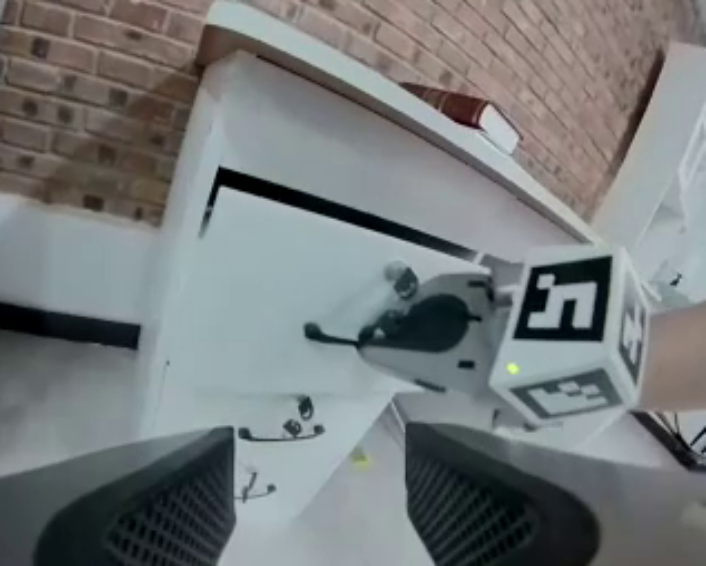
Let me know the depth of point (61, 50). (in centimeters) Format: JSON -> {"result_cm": 42.9}
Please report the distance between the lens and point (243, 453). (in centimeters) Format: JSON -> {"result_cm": 40.1}
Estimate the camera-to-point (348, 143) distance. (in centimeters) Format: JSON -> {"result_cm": 25.1}
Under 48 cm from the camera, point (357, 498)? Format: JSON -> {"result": false}
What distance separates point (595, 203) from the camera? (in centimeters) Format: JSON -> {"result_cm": 154.0}
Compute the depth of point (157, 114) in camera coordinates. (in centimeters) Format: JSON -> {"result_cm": 58.9}
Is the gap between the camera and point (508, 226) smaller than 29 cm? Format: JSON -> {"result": false}
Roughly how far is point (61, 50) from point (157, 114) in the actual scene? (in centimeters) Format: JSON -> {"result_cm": 24.2}
